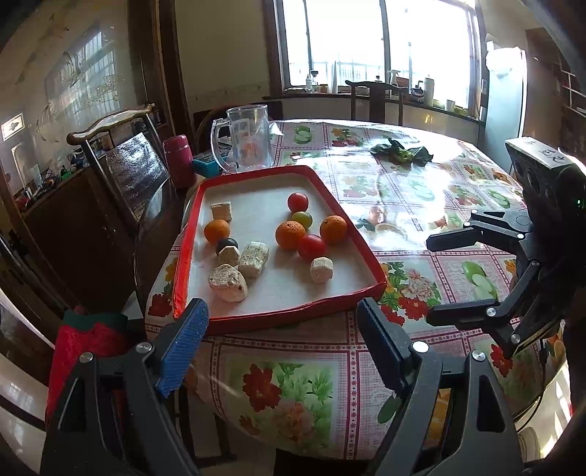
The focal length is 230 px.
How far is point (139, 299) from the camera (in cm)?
26.5
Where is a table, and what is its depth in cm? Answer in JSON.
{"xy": [421, 190], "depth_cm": 38.0}
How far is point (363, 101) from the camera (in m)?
1.352
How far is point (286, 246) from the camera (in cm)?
26.6
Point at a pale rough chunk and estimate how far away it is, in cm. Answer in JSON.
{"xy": [228, 283], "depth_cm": 20.9}
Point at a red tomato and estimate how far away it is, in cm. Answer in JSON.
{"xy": [311, 246], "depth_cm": 24.4}
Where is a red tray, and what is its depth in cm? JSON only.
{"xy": [366, 253], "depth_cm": 23.2}
